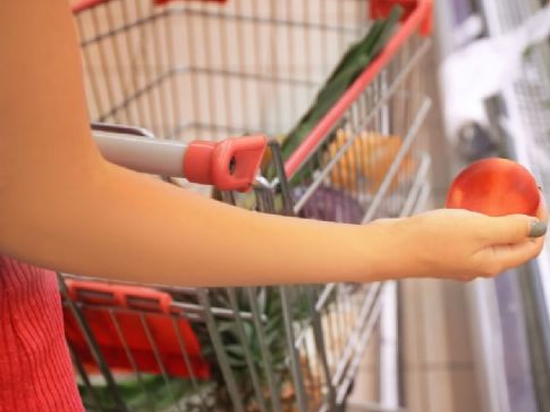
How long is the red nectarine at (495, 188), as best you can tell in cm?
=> 7.2
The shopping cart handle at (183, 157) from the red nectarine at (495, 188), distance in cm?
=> 25.4
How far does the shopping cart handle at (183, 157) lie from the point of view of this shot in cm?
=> 113.8
